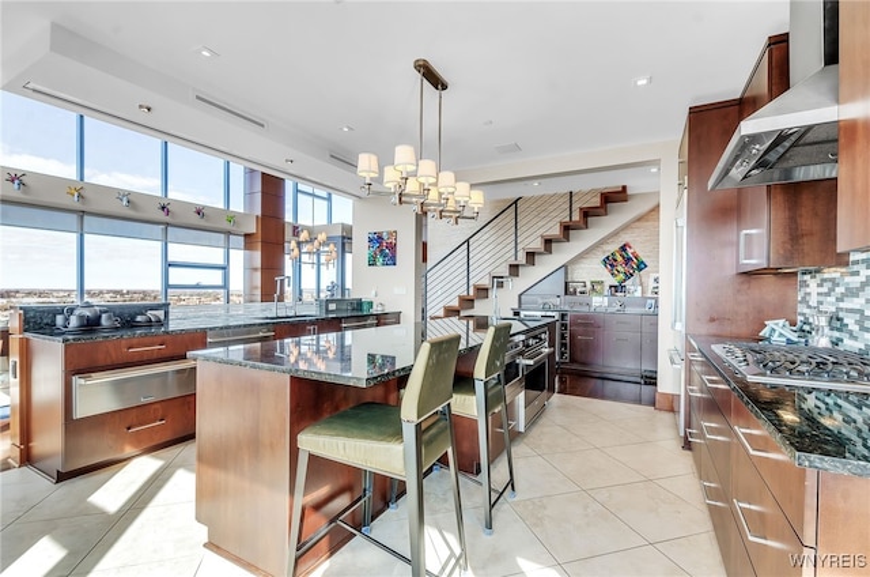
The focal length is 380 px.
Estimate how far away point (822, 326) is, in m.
2.098
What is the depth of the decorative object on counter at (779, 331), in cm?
233.6
